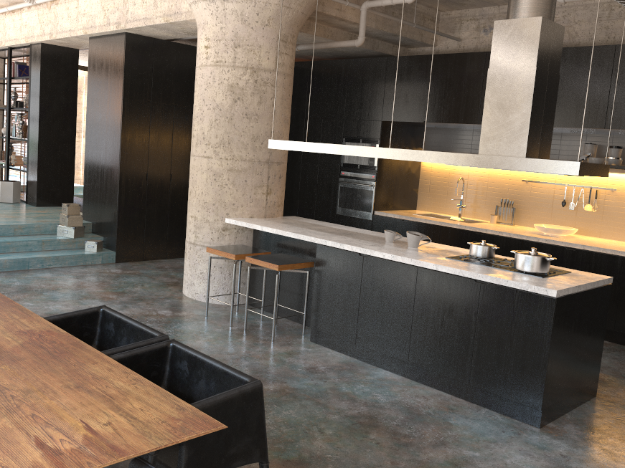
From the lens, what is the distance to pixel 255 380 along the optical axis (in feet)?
8.98

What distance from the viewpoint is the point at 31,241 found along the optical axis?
26.2 ft

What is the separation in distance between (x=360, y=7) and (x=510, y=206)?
125 inches

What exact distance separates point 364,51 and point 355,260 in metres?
4.65

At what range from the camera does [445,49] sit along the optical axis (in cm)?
899

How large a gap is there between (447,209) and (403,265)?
14.0 feet

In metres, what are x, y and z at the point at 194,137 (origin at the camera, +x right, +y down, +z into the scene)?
(-1.28, -1.05, 6.86)

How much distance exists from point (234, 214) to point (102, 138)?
9.78 feet

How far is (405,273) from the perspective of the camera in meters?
5.00

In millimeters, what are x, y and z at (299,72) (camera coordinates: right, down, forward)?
(-196, -2446, 9597)

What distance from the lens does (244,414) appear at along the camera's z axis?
8.79 feet

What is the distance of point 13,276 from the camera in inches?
287

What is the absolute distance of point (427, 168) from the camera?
927 centimetres

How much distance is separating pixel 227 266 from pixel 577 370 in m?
3.59

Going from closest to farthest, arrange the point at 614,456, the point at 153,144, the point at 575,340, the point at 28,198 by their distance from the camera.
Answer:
the point at 614,456 < the point at 575,340 < the point at 153,144 < the point at 28,198

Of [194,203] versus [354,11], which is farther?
[354,11]

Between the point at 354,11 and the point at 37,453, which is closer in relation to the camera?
the point at 37,453

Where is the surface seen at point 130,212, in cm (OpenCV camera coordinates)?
(-244, -29, 853)

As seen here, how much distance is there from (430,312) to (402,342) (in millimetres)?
375

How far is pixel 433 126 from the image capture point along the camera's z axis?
8.93 metres

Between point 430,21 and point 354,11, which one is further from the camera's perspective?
point 430,21

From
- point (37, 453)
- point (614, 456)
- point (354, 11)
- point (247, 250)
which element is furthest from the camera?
point (354, 11)

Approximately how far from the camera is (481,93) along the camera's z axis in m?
7.51
